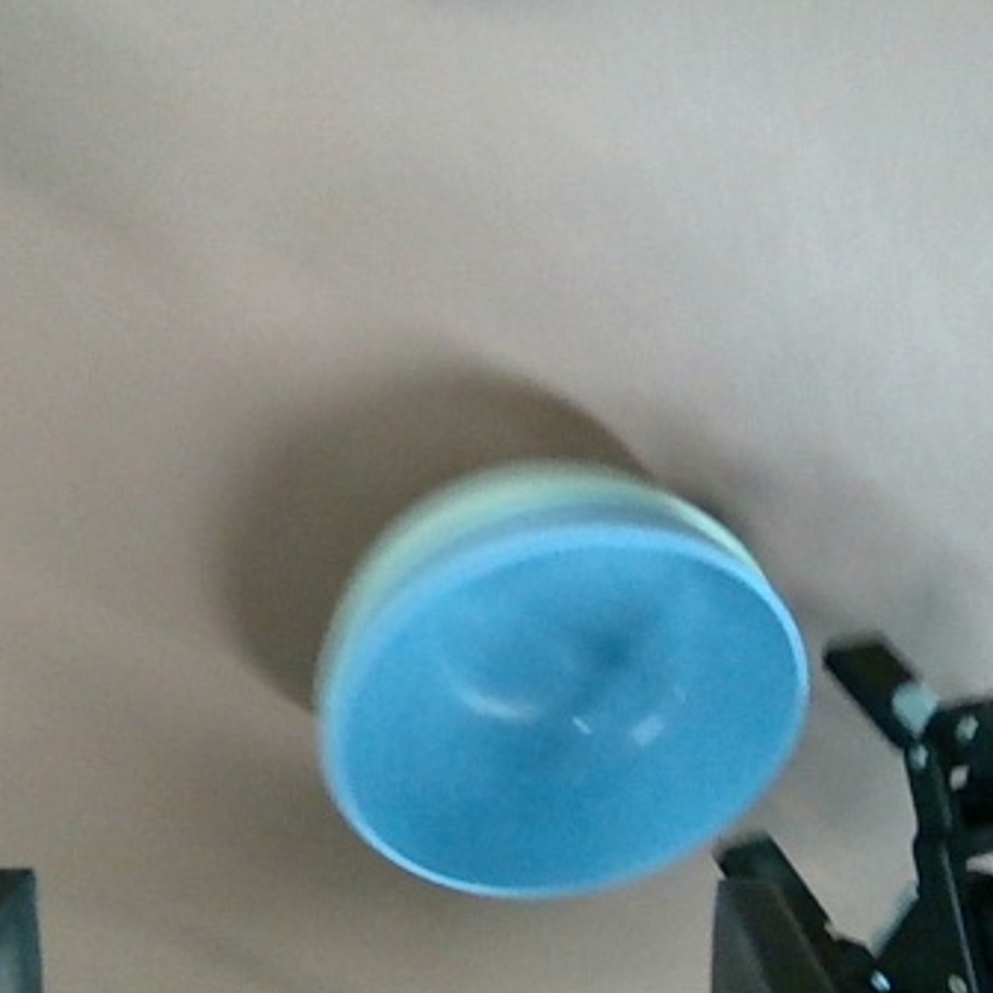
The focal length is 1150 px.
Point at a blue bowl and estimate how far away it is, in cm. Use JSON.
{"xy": [565, 710], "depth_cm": 36.8}
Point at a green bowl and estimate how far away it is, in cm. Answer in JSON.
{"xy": [403, 539], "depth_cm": 32.9}
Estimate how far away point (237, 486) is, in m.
0.340
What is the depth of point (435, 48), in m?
0.290
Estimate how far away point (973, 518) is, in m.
0.378
